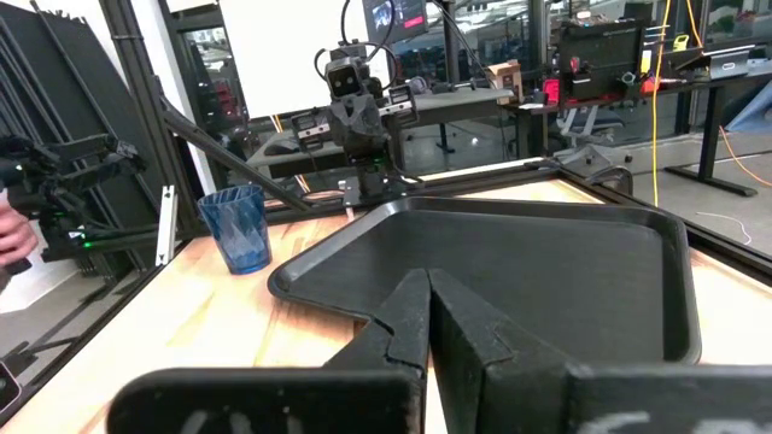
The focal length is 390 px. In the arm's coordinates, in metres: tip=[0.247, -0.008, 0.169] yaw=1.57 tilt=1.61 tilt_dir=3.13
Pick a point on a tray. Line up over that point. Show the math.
Tray: pixel (580, 267)
Going straight down, the gripper lands: below the picture
Gap right in the picture ~ 0.190 m
Gap up in the picture ~ 0.320 m
Picture right, in the arm's axes = (cos(yaw), sin(yaw)) = (cos(1.57), sin(1.57)) = (0.001, 1.000)
Picture up, in the arm's axes = (-sin(yaw), cos(yaw)) = (-1.000, 0.001)
Move = gap right * picture right + gap up * picture up = 0.190 * (0.001, 1.000) + 0.320 * (-1.000, 0.001) = (-0.320, 0.190) m
Goal = tip + move = (0.247, -0.008) + (-0.320, 0.190) = (-0.073, 0.182) m
Distance to move = sqrt((-0.320)**2 + 0.190**2) = 0.372 m
Lined up to begin with (within 0.02 m)? 0.372 >= 0.02, so no
